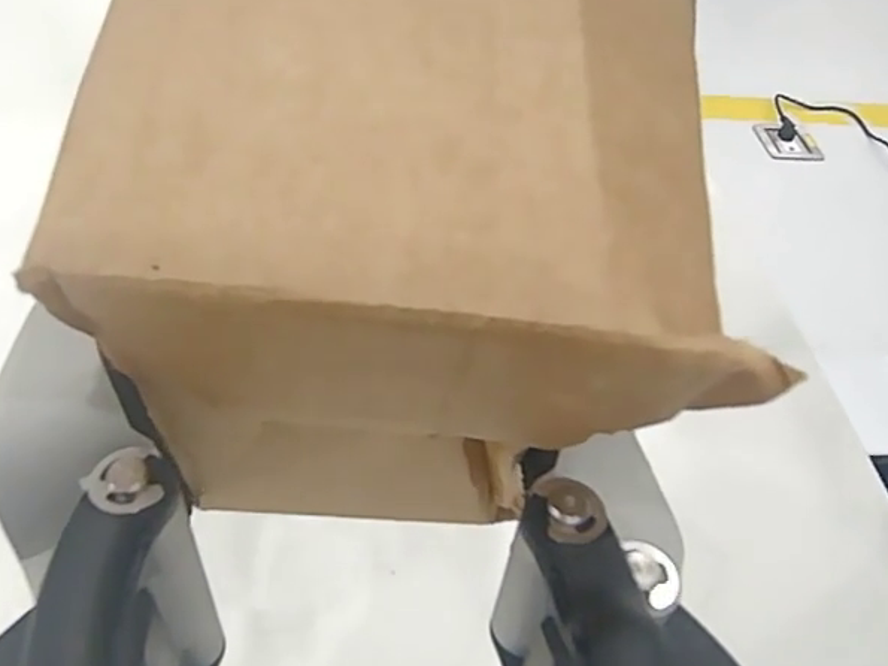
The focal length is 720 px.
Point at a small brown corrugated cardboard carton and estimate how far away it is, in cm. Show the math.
Position in the image: (378, 194)
Edges: (54, 173), (704, 192)
Size in the image = sqrt((704 - 54)^2 + (192 - 173)^2) = 650 px
Physical size ≈ 7.2 cm
Distance from the camera = focal length * physical size / size in the image = 720 * 7.2 / 650 = 8.0 cm
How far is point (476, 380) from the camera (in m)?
0.080
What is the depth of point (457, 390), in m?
0.082
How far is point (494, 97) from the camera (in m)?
0.080
